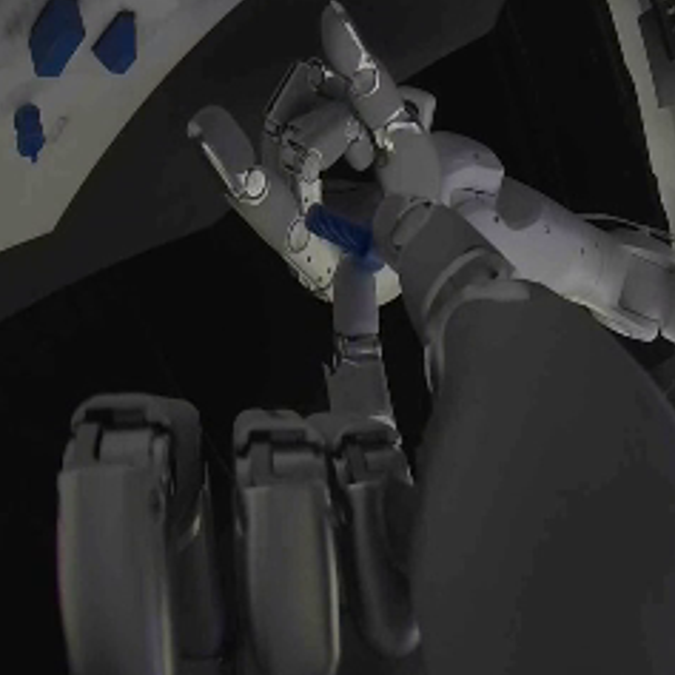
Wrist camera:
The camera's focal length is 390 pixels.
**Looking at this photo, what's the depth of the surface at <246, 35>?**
about 0.243 metres

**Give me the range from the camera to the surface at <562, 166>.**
about 1.142 metres

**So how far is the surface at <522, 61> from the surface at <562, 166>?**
about 0.341 metres

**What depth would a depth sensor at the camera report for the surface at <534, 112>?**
about 1.153 metres

